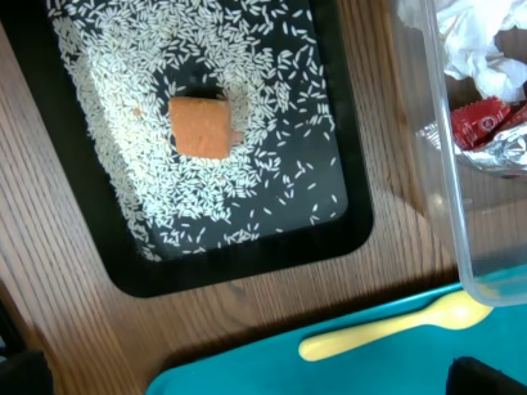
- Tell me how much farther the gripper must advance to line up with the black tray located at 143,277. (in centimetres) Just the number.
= 19.6
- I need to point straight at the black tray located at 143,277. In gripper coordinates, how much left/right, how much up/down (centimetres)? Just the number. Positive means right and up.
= -8.0, -10.2
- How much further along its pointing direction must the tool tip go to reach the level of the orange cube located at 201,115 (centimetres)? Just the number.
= 19.7
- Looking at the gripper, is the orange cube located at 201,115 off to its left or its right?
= left
